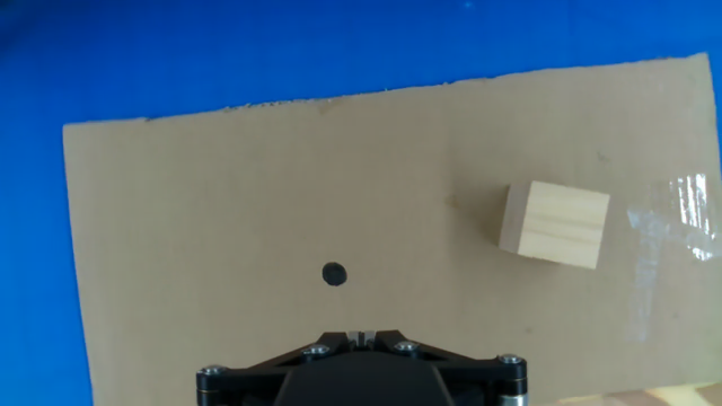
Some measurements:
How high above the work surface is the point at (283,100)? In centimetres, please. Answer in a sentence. It's 0.0 cm up.
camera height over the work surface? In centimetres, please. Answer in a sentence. It's 45.6 cm up.
